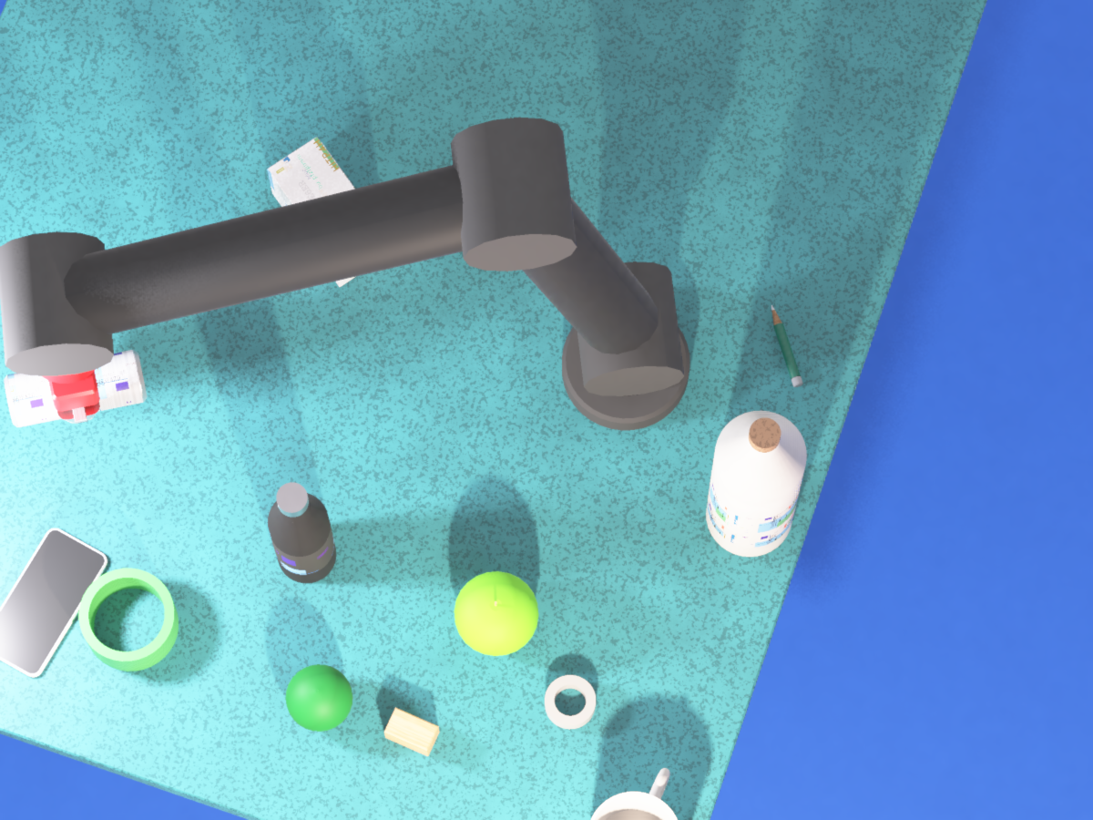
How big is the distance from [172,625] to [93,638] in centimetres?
8.0

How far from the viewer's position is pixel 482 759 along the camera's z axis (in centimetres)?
388.5

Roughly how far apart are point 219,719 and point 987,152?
156.5 centimetres

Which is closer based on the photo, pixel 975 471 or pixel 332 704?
pixel 332 704

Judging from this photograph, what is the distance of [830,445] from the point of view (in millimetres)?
3972

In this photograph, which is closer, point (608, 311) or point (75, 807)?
point (608, 311)

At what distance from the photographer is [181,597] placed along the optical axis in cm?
393.1

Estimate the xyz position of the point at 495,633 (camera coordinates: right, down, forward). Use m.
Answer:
(-0.050, 0.221, 3.848)

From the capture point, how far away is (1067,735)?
189.07 inches

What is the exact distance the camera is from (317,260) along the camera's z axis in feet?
11.36

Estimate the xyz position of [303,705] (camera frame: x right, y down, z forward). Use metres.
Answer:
(-0.239, 0.291, 3.839)

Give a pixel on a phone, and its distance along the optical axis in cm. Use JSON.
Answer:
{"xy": [46, 600], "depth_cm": 392.2}

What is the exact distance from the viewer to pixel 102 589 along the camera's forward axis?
3.89m

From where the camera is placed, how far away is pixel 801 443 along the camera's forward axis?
3725 millimetres

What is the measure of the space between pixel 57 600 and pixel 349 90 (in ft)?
2.03

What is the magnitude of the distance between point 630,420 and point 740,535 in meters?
0.18

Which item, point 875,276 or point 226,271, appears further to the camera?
point 875,276

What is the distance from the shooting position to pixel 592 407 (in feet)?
12.95
